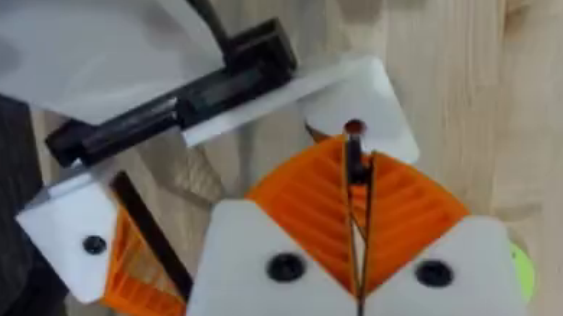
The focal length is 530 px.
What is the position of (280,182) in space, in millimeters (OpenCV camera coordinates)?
(0, 8, 174)

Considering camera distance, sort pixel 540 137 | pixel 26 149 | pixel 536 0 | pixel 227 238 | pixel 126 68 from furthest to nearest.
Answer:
pixel 26 149 → pixel 540 137 → pixel 536 0 → pixel 126 68 → pixel 227 238

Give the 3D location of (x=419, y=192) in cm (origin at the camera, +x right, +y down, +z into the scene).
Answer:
(4.6, 1.2, 17.1)

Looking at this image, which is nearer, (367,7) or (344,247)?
(344,247)

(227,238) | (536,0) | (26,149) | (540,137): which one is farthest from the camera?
(26,149)

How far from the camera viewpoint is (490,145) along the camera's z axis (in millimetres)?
418

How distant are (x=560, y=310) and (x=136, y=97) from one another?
442 millimetres

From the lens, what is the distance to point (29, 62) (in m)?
0.151

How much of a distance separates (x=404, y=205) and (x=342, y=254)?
0.097ft

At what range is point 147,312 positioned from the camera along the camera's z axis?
273mm

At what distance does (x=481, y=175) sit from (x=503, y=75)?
0.085 meters

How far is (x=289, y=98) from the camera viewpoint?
0.212 metres

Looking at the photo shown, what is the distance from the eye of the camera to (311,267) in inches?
5.50

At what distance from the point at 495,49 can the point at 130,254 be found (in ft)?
0.986

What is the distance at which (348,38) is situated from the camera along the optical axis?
393 mm

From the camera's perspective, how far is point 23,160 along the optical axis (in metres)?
1.327

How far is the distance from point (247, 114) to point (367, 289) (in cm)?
9.9

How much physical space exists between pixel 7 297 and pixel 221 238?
1.481 meters

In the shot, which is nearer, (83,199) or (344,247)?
(344,247)

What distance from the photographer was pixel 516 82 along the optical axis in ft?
1.316

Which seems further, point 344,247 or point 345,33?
point 345,33

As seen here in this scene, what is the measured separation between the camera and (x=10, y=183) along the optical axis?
1345 millimetres

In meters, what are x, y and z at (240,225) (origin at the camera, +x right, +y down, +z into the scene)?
(-0.011, 0.019, 0.156)
